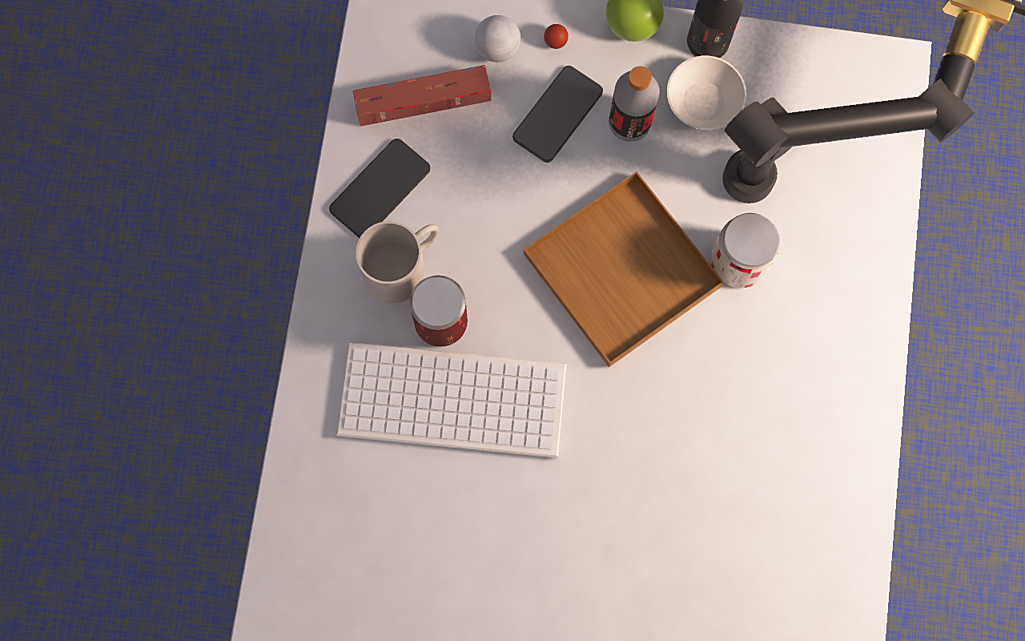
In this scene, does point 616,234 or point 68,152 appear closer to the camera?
point 616,234

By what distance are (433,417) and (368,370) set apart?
0.110 meters

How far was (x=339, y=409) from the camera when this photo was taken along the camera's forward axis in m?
1.964

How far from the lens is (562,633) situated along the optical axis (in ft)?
6.216

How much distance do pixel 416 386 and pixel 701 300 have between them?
41.5 cm

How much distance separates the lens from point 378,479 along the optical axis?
6.370 feet

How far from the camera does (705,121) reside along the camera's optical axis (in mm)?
2063

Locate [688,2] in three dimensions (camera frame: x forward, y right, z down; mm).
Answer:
(2815, 345, -623)

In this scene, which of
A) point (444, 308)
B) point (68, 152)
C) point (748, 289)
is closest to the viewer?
point (444, 308)

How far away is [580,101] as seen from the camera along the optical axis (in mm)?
2066

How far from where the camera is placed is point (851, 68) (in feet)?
6.856

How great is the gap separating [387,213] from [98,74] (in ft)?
3.362

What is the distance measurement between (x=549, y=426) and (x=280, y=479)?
0.371 meters

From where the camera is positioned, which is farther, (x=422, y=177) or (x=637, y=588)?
(x=422, y=177)

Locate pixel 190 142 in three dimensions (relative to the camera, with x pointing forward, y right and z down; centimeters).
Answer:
(273.9, -61.5, -34.0)

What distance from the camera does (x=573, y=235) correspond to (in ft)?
6.637

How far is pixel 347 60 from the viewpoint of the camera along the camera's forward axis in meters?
2.087
